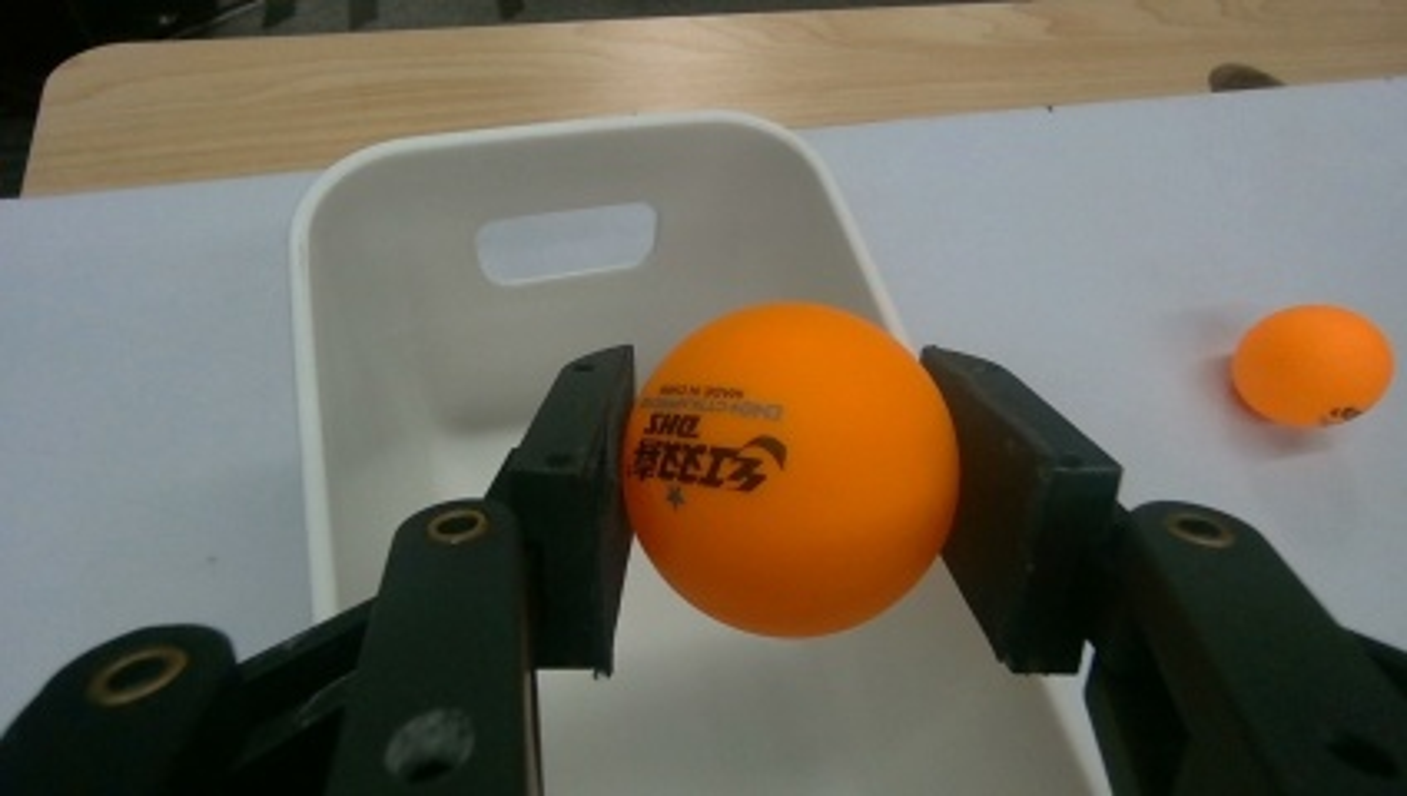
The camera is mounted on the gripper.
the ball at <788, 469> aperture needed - 4.0 cm.
